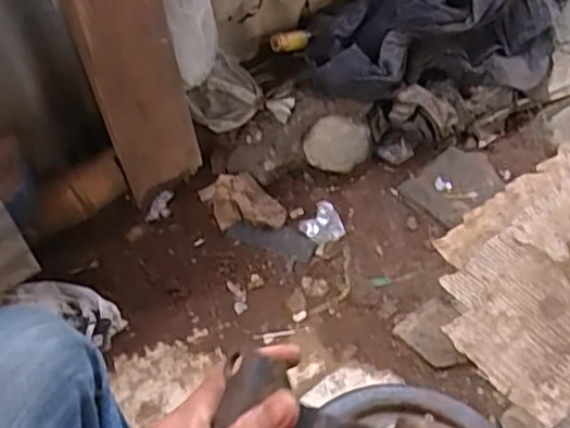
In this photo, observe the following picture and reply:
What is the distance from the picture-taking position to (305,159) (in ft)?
3.507

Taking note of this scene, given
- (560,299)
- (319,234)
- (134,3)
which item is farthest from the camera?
(319,234)

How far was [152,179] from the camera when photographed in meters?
1.029

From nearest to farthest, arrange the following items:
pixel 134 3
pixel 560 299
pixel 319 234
pixel 134 3 < pixel 560 299 < pixel 319 234

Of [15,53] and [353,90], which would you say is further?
[353,90]

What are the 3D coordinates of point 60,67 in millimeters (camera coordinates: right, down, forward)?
(-309, -201, 933)

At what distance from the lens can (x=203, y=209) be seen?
1.055 meters

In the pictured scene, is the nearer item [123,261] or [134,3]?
[134,3]

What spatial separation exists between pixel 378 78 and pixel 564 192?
13.42 inches

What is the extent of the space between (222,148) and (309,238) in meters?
0.203

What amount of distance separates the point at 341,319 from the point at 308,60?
41.6 cm

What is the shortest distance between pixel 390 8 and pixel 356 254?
1.284 feet

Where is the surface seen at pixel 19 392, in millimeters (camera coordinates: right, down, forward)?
(-142, 95, 364)

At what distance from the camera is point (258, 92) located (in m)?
1.084

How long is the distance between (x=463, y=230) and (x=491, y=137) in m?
0.209

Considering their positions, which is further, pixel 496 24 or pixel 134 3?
pixel 496 24

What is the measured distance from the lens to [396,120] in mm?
1043

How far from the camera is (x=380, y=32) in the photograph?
40.63 inches

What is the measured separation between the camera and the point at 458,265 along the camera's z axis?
0.966 m

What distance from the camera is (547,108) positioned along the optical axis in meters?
1.150

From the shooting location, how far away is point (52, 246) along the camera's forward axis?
1.060 m

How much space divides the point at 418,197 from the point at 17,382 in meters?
0.779

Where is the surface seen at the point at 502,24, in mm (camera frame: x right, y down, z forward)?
(361, -315, 1086)
